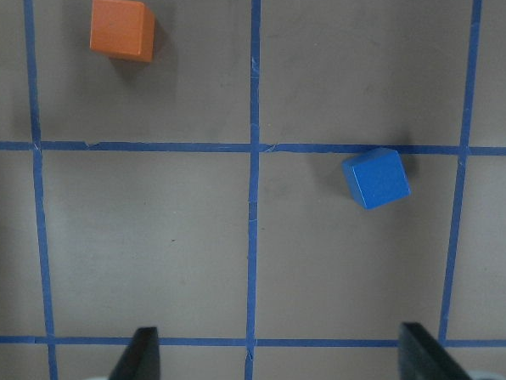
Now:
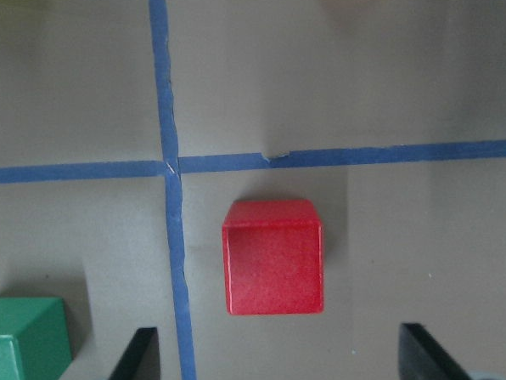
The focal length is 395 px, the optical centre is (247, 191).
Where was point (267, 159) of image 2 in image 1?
[87, 145]
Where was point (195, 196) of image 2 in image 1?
[49, 162]
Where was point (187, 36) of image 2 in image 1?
[46, 78]
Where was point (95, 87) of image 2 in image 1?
out of view
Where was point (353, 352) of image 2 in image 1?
[135, 254]
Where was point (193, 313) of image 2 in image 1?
[46, 228]
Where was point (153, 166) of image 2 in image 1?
[26, 144]
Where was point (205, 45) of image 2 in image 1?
[55, 84]
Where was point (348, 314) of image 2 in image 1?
[131, 232]
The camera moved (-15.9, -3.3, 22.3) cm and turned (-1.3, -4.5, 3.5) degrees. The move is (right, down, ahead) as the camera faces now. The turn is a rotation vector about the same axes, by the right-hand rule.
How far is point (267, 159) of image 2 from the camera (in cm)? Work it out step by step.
In image 1: (87, 145)
Lens distortion: small
Corrected for the turn = (87, 145) rotated by (1.3, 4.5, -3.5) degrees = (119, 146)
Shift in x = 119 − 267 = -148 px
Pixels from centre = 119 − 247 = -128 px
Depth = (focal length × move right − pixels from centre × move ahead) ÷ shift = (395 × (-15.9) − (-128) × 22.3) ÷ (-148) = (-6280.5 − (-2854.4)) ÷ (-148) = -3426.1 ÷ (-148) = 23.1 cm
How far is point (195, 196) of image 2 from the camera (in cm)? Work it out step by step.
In image 1: (49, 162)
Lens distortion: small
Corrected for the turn = (49, 162) rotated by (1.3, 4.5, -3.5) degrees = (85, 165)
Shift in x = 85 − 195 = -110 px
Pixels from centre = 85 − 247 = -162 px
Depth = (focal length × move right − pixels from centre × move ahead) ÷ shift = (395 × (-15.9) − (-162) × 22.3) ÷ (-110) = (-6280.5 − (-3612.6)) ÷ (-110) = -2667.9 ÷ (-110) = 24.3 cm
